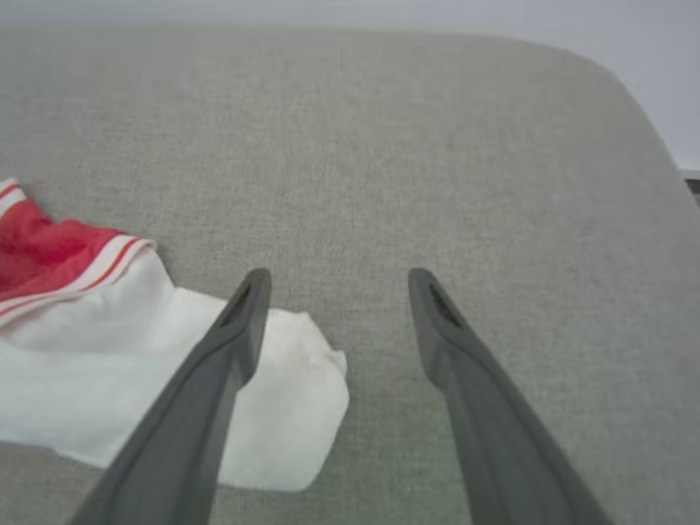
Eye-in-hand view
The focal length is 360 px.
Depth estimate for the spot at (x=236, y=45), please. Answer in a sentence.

That's 0.249 m.

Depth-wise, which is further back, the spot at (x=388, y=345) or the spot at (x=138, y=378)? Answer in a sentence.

The spot at (x=388, y=345) is further.

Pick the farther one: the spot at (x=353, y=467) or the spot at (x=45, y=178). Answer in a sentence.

That would be the spot at (x=45, y=178).

